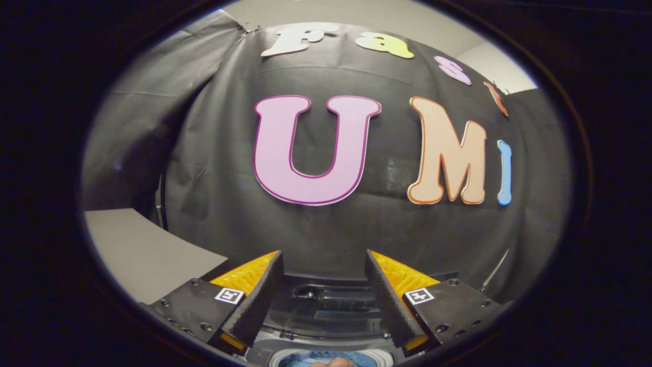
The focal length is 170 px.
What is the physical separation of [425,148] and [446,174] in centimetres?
9.6

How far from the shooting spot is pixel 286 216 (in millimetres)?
394

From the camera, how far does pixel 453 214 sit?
0.369 m

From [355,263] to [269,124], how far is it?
469 mm

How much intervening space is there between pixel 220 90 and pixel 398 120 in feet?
1.893

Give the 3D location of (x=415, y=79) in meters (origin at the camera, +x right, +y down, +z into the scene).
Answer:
(0.259, -0.388, 0.350)

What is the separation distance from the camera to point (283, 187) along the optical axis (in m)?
0.388

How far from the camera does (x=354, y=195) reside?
0.379 m

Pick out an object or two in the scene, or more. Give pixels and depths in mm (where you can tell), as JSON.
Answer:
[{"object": "washing machine", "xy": [326, 306]}, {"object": "black cloth wall", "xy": [326, 229], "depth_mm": 391}, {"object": "person", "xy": [333, 362]}]

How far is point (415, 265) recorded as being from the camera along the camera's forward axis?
390 millimetres

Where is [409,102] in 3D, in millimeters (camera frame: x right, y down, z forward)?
(210, -268, 348)

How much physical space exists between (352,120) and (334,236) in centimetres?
32.2

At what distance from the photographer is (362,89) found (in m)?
0.359

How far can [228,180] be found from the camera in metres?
0.395

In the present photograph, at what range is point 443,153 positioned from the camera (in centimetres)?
35.1
